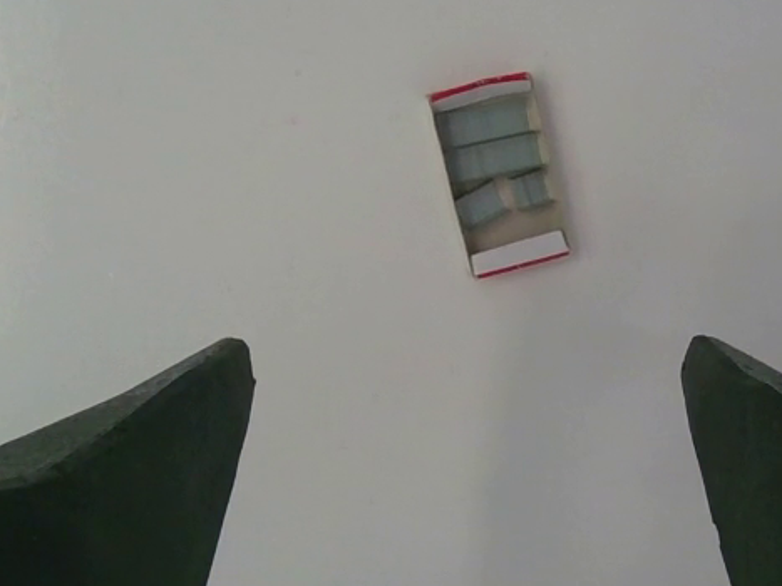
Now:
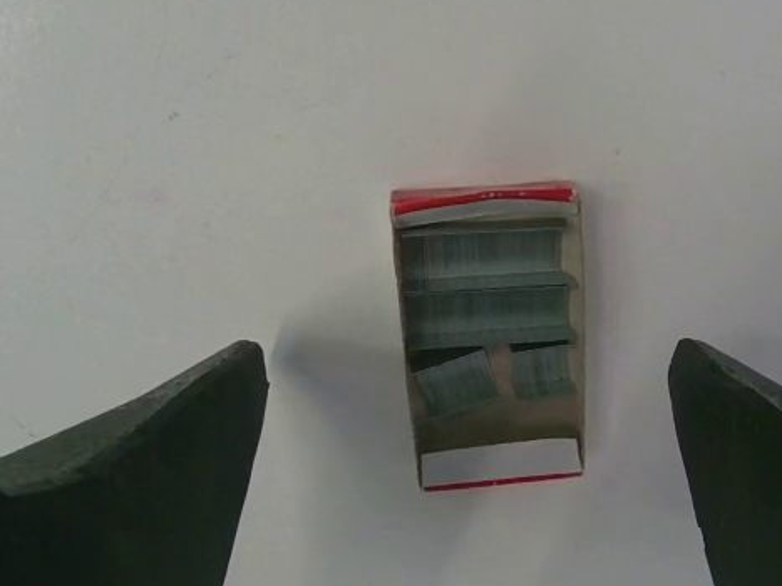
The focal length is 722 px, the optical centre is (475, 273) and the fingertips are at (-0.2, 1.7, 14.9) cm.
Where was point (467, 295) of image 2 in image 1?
[479, 146]
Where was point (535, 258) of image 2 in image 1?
[513, 118]
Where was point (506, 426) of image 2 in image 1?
[516, 228]
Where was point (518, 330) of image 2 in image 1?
[512, 164]
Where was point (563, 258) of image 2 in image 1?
[529, 117]
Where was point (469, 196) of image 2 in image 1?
[469, 85]
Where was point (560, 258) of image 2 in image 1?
[527, 117]
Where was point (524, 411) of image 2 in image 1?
[525, 217]
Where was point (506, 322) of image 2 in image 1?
[504, 160]
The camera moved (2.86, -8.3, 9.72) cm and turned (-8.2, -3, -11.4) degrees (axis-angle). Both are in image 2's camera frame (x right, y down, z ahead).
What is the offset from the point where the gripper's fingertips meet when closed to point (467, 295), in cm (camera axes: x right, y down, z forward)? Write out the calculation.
Match in image 1: (479, 146)
Lens distortion: small
Corrected for the turn = (479, 146) rotated by (8.2, 3, 11.4) degrees = (554, 43)
Parallax in y = 43 − 295 = -252 px
Pixels from centre = 43 − 273 = -230 px
Depth = (focal length × move down − pixels from centre × move ahead) / parallax = (722 × (-8.3) − (-230) × 9.72) / (-252) = (-5992.6 − (-2235.6)) / (-252) = -3757 / (-252) = 14.9 cm
Right of the camera = (x − centre x) × depth / focal length = (467 − 475) × 14.9 / 722 = -0.2 cm
Down from the camera = (y − centre y) × depth / focal length = (295 − 273) × 14.9 / 722 = 0.5 cm
From the fingertips = (right, down, depth) − fingertips = (-0.2, 0.5, 14.9) − (-0.2, 1.7, 14.9) = (0.0, -1.2, 0.0) cm
Between the fingers? maybe
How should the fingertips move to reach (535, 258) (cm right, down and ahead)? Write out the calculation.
Match in image 1: (513, 118)
Lens distortion: small
Corrected for the turn = (513, 118) rotated by (8.2, 3, 11.4) degrees = (595, 20)
Parallax in y = 20 − 258 = -238 px
Pixels from centre = 20 − 273 = -253 px
Depth = (focal length × move down − pixels from centre × move ahead) / parallax = (722 × (-8.3) − (-253) × 9.72) / (-238) = (-5992.6 − (-2459.16)) / (-238) = -3533.44 / (-238) = 14.8 cm
Right of the camera = (x − centre x) × depth / focal length = (535 − 475) × 14.8 / 722 = 1.2 cm
Down from the camera = (y − centre y) × depth / focal length = (258 − 273) × 14.8 / 722 = -0.3 cm
From the fingertips = (right, down, depth) − fingertips = (1.2, -0.3, 14.8) − (-0.2, 1.7, 14.9) = (1.4, -2.0, -0.1) cm
Between the fingers? maybe
